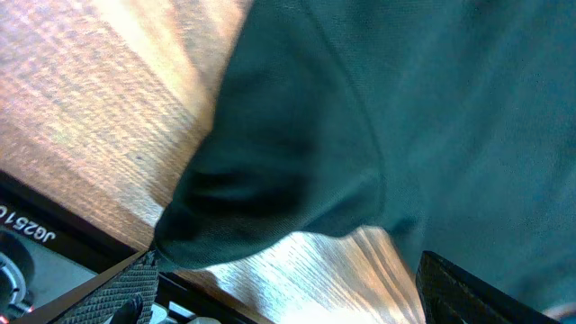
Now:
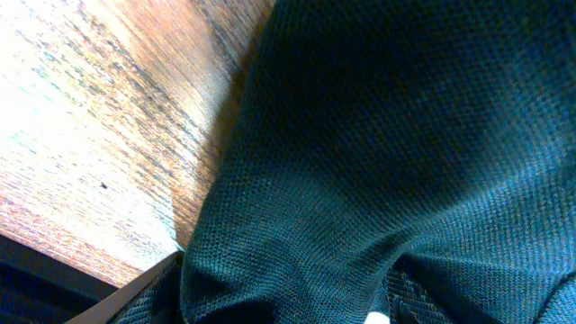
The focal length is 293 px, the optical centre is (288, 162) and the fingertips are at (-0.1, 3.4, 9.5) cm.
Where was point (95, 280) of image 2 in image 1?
[116, 240]
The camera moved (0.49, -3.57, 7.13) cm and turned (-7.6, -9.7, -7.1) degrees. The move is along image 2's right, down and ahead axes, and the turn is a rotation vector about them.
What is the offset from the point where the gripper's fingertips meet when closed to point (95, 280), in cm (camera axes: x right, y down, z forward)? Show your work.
In image 1: (116, 240)
Lens distortion: small
With the camera's turn undone = (116, 240) rotated by (7.6, 9.7, 7.1) degrees = (175, 179)
Parallax in y = 179 - 280 = -101 px
Pixels from centre = 179 - 162 = 17 px
Depth = (focal length * move down - pixels from centre * move ahead) / parallax = (293 * (-3.57) - 17 * 7.13) / (-101) = (-1046.01 - 121.21) / (-101) = -1167.22 / (-101) = 11.6 cm
Right of the camera = (x - centre x) * depth / focal length = (95 - 288) * 11.6 / 293 = -7.6 cm
Down from the camera = (y - centre y) * depth / focal length = (280 - 162) * 11.6 / 293 = 4.7 cm
From the fingertips = (right, down, depth) - fingertips = (-7.6, 4.7, 11.6) - (-0.1, 3.4, 9.5) = (-7.5, 1.3, 2.1) cm
Is that point where the fingertips would close? no
